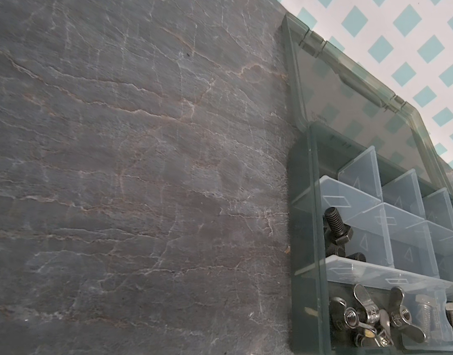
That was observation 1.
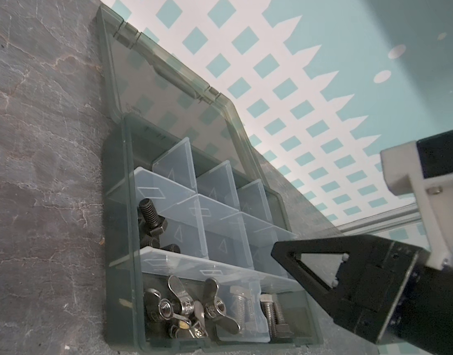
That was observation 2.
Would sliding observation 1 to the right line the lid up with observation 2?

no

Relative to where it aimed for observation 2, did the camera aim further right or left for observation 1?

left

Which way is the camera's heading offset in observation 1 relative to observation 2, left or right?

left

